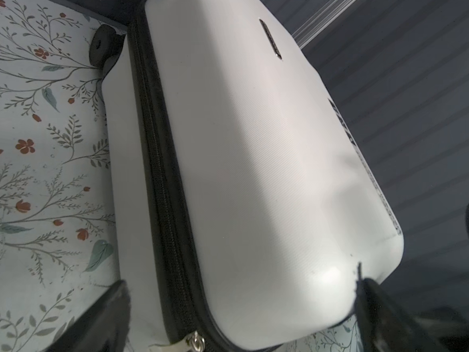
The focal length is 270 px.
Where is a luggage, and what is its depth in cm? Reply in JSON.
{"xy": [265, 170], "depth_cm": 18.5}
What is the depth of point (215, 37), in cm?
23.4
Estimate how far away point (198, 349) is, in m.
0.182
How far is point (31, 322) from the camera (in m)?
0.209
